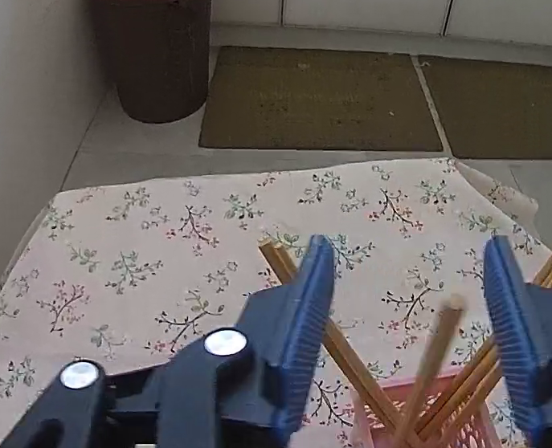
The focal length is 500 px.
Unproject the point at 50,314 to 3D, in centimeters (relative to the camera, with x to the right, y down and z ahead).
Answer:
(-21.6, 9.1, 42.9)

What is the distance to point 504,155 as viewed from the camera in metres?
0.952

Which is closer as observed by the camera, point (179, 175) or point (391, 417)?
point (391, 417)

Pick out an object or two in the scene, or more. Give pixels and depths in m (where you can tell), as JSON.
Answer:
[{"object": "loose wooden chopstick", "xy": [429, 370]}, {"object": "floral-printed cloth-covered table", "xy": [131, 270], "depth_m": 0.460}]

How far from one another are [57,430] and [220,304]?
0.366 m

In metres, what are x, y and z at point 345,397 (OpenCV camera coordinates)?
(0.048, 0.140, 0.382)

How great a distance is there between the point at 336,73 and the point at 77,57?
60.1 centimetres

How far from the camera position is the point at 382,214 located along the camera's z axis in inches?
19.43

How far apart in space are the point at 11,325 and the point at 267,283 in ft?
0.833

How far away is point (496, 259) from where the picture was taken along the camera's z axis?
0.104 m

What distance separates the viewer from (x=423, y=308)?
0.432m

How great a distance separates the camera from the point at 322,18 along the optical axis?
3.625ft

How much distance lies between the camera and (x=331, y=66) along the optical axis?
3.793 feet

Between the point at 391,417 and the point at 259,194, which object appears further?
the point at 259,194

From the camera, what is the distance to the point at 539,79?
114.1 cm

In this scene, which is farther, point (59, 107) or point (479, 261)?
point (59, 107)

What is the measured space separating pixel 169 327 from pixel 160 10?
0.608 m

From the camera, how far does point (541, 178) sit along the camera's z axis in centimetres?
90.2
